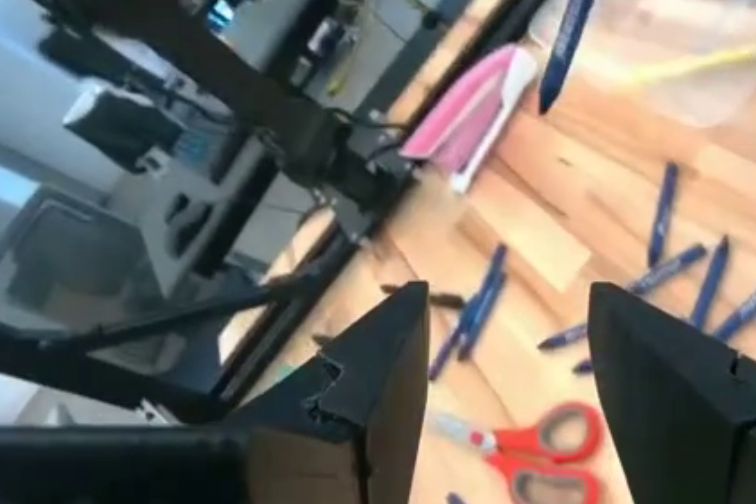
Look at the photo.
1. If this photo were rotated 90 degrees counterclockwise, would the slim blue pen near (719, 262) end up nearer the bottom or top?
Top.
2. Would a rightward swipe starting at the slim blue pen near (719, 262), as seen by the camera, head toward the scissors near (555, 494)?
No.
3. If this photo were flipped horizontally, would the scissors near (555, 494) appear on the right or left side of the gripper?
Left.
